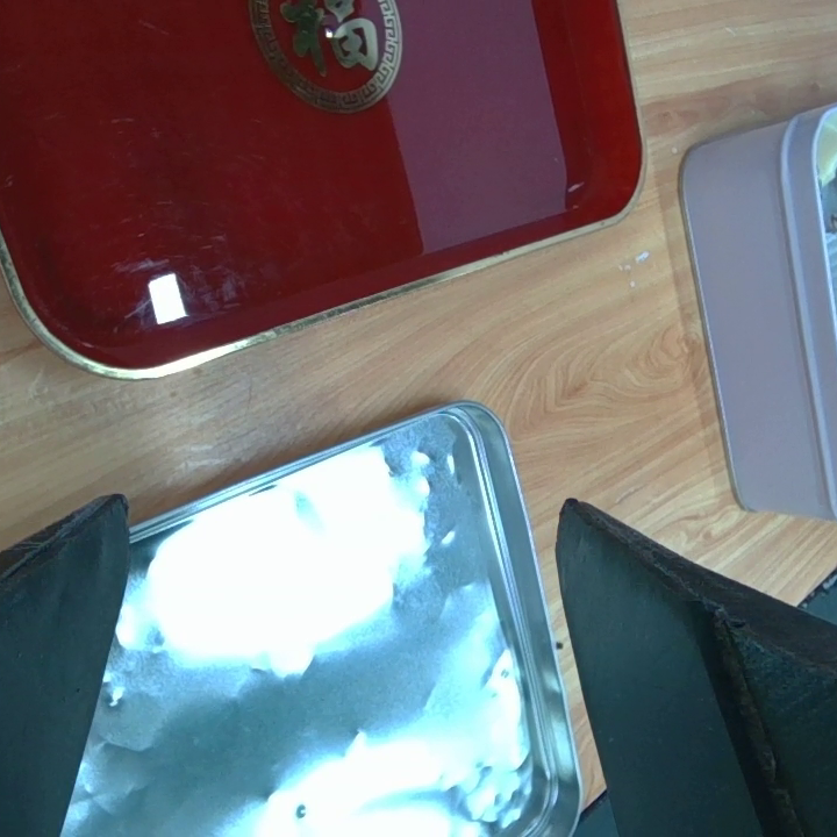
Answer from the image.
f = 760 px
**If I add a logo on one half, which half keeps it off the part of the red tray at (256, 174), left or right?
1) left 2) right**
2

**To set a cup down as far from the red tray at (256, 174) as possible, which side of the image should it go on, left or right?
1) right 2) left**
1

